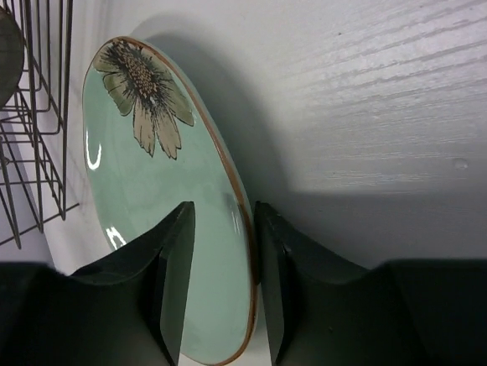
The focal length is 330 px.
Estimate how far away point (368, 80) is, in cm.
9.6
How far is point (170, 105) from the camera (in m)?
0.15
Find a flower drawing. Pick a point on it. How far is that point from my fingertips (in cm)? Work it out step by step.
Where the fingertips would meet: at (224, 209), depth ≈ 14.9 cm
Flower drawing: at (138, 81), depth ≈ 16.8 cm
Forward = object depth - fingertip depth = 16.8 - 14.9 = 1.9 cm
Right of the fingertips ≈ -4.4 cm
Down from the fingertips ≈ -6.3 cm
Distance = sqrt(forward^2 + right^2 + down^2) = sqrt(1.9^2 + (-4.4)^2 + (-6.3)^2) = 7.9 cm
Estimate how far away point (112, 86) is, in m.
0.19
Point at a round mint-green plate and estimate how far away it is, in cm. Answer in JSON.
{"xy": [155, 154], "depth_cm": 18.4}
